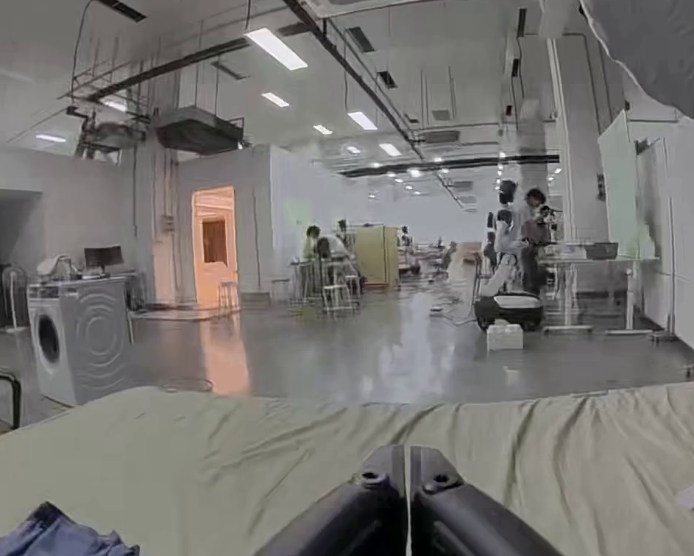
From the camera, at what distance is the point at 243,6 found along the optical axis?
5717 mm

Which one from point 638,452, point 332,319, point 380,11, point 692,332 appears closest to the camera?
point 638,452

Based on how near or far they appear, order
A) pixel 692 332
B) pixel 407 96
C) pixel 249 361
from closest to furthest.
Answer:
pixel 692 332 < pixel 249 361 < pixel 407 96

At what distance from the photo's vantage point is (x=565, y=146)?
5.303m

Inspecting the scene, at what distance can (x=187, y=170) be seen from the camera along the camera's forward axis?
26.134ft

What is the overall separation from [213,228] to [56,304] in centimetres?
581.7

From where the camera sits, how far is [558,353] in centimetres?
308.8

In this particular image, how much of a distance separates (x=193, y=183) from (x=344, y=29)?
161.45 inches

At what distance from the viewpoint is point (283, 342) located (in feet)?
14.974

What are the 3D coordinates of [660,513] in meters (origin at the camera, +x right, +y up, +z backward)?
(0.481, -0.384, -0.464)

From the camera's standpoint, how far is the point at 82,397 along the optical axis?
2400mm

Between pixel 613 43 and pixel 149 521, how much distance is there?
1597 mm

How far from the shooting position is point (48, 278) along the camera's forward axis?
2.448m

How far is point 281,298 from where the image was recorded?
24.352ft

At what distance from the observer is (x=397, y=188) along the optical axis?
7.857m

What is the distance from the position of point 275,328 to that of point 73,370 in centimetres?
310.1

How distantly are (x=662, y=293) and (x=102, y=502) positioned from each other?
403.9 cm

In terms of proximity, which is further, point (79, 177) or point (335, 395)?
point (79, 177)

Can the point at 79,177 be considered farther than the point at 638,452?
Yes

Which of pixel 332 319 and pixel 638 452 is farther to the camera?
pixel 332 319

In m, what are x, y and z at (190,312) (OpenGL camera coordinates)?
(-2.660, -0.582, -6.837)

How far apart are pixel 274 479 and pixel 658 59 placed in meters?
1.452

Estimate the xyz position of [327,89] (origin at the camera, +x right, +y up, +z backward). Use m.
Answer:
(-0.463, 3.740, -7.827)
